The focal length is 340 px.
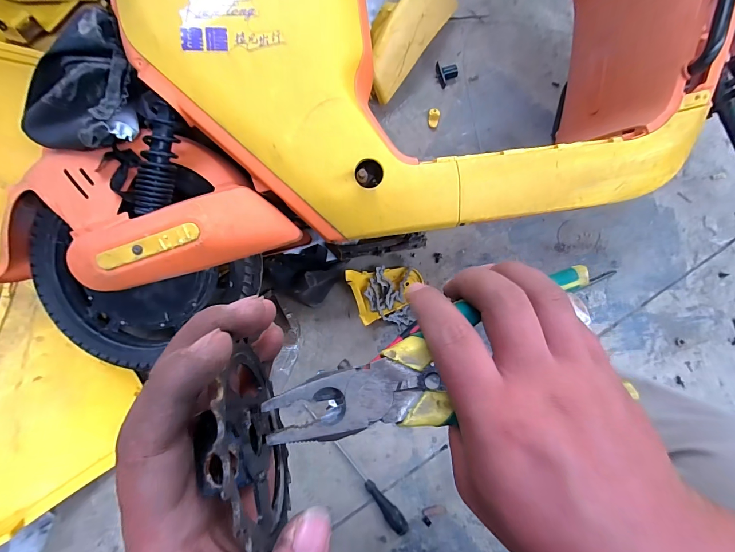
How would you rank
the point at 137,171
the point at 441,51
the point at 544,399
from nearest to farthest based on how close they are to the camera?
the point at 544,399 < the point at 137,171 < the point at 441,51

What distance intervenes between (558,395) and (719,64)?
650 mm

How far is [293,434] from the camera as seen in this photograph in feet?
0.505

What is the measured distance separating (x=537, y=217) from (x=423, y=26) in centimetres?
48.4

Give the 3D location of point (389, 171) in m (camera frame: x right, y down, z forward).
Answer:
(0.032, -0.152, 0.496)

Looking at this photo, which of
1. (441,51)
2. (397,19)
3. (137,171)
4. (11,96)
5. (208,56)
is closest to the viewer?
(208,56)

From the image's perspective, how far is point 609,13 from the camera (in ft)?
1.991

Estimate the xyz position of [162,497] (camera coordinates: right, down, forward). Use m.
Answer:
(-0.070, 0.076, 0.117)

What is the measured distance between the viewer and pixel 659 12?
0.522 m

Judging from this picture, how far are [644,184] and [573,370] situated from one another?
51.8 centimetres

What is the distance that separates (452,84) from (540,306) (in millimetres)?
813

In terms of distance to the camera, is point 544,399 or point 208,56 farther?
point 208,56

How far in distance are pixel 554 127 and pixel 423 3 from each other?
0.394 metres

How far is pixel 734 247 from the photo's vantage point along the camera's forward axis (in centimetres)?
75.1

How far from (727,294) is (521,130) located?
1.865ft

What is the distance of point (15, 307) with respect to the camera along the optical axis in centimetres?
63.8

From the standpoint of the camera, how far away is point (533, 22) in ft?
2.753

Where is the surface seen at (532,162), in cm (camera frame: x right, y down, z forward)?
(23.9, -16.4, 49.4)

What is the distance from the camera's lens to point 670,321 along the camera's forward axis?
0.735 meters

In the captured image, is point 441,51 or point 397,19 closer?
point 397,19

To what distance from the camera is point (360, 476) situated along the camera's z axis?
688 millimetres

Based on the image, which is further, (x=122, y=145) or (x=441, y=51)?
(x=441, y=51)

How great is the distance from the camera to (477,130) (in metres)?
0.798
